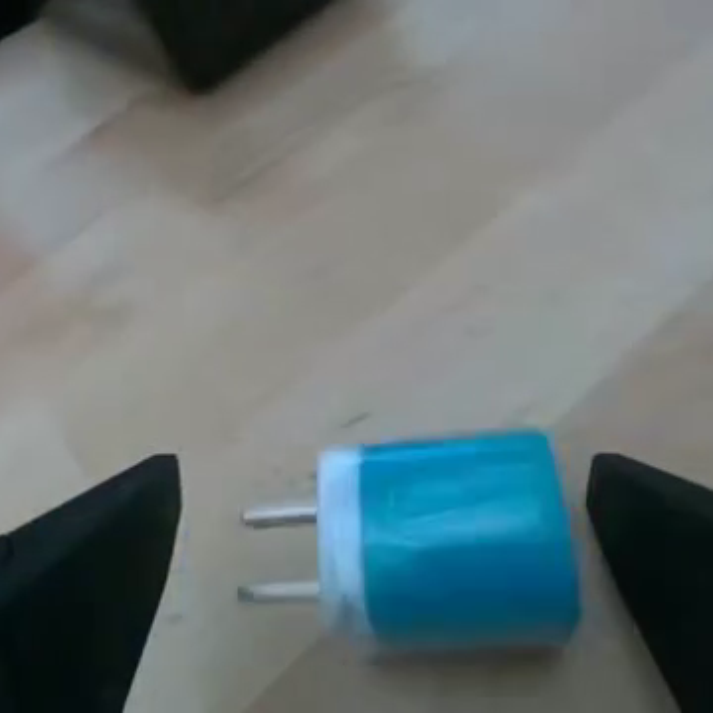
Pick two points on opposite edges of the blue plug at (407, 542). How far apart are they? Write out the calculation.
Actual span ≈ 2.9 cm
Endpoints: (404, 442), (412, 650)
Span in the image = sqrt((412 - 404)^2 + (650 - 442)^2) = 208 px
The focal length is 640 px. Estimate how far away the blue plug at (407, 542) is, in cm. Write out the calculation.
Distance = focal length * actual span / span in the image = 640 * 2.9 / 208 = 8.9 cm
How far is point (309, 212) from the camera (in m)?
0.177
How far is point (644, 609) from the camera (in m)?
0.091
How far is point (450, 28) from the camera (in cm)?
21.2
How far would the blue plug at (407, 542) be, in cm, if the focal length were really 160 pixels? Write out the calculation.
Distance = focal length * actual span / span in the image = 160 * 2.9 / 208 = 2.2 cm
